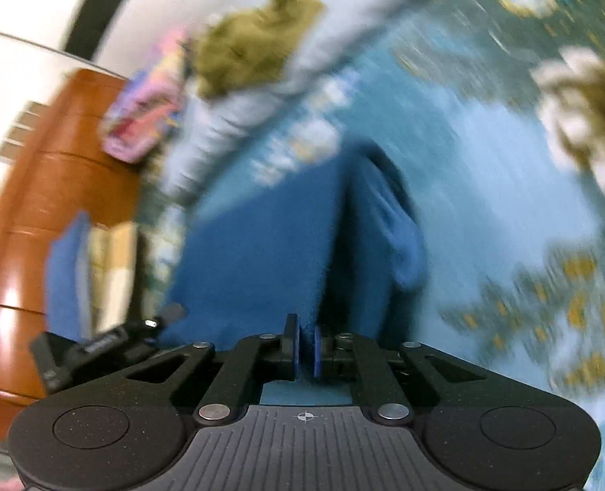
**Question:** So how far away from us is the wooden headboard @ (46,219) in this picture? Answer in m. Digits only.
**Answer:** 0.785

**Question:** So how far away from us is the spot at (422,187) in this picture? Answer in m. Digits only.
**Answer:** 0.261

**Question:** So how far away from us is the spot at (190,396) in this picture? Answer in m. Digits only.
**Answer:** 0.066

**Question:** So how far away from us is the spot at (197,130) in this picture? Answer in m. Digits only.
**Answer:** 0.578

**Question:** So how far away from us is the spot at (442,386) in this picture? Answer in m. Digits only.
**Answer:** 0.063

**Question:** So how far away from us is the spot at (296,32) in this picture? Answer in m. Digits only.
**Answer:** 0.415

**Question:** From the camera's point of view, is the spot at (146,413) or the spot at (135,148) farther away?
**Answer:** spot at (135,148)

